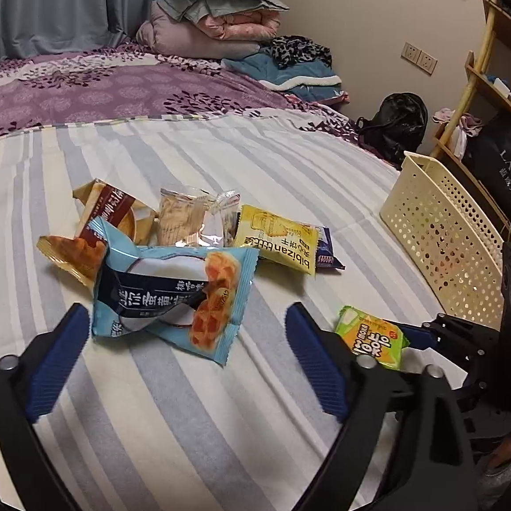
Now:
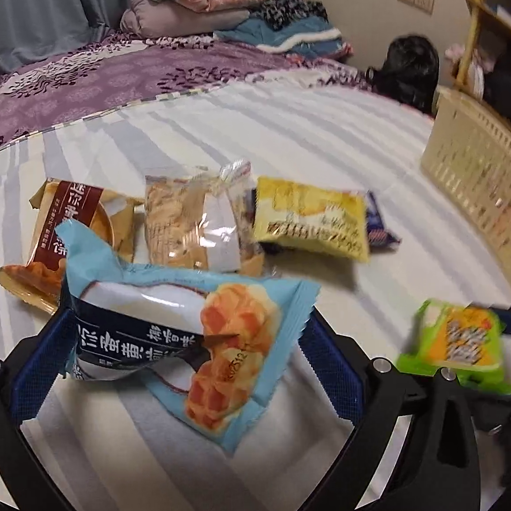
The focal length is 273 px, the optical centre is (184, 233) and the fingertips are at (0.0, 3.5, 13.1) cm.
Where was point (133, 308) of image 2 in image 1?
[167, 272]
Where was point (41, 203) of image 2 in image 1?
[89, 197]
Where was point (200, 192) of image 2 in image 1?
[202, 210]
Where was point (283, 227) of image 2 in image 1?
[255, 241]
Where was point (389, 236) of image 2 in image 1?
[335, 262]
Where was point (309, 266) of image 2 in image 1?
[271, 272]
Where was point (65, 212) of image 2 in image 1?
[104, 208]
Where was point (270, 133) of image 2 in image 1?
[257, 170]
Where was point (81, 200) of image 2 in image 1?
[118, 203]
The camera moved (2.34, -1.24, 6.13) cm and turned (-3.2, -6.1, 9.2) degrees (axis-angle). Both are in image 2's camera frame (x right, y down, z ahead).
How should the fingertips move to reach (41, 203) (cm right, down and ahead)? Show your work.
Match in image 1: (89, 197)
Lens distortion: too large to triangulate
Depth by eye ~ 14.0 cm
Right of the camera ~ -8.2 cm
Down from the camera ~ -1.7 cm
Offset = (right, down, depth) - fingertips = (-8.2, -1.7, 14.0) - (0.0, 3.5, 13.1) = (-8.2, -5.2, 0.9) cm
Would the fingertips close on that exact spot? no
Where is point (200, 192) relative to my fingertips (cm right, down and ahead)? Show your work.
Match in image 1: (202, 210)
Lens distortion: small
Corrected for the turn = (202, 210) rotated by (3.2, 6.1, -9.2) degrees = (226, 189)
Parallax in x = 226 - 200 = 26 px
Pixels from centre = 226 - 184 = 42 px
Depth = (focal length * move right - pixels from centre * move ahead) / parallax = (273 * 2.34 - 42 * 6.13) / 26 = (638.82 - 257.46) / 26 = 381.36 / 26 = 14.7 cm
Right of the camera = (x - centre x) * depth / focal length = (200 - 184) * 14.7 / 273 = 0.9 cm
Down from the camera = (y - centre y) * depth / focal length = (192 - 233) * 14.7 / 273 = -2.2 cm
Offset = (right, down, depth) - fingertips = (0.9, -2.2, 14.7) - (0.0, 3.5, 13.1) = (0.9, -5.7, 1.6) cm
Would the fingertips close on that exact spot? no
